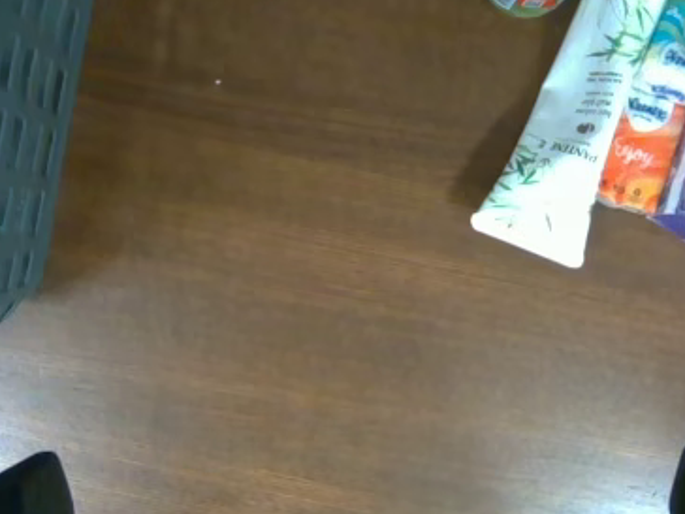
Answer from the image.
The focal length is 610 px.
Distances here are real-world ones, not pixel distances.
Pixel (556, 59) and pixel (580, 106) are 4.2 centimeters apart.
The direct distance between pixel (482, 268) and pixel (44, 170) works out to 28.9 centimeters.
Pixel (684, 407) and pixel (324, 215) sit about 29.1 centimeters from each other.
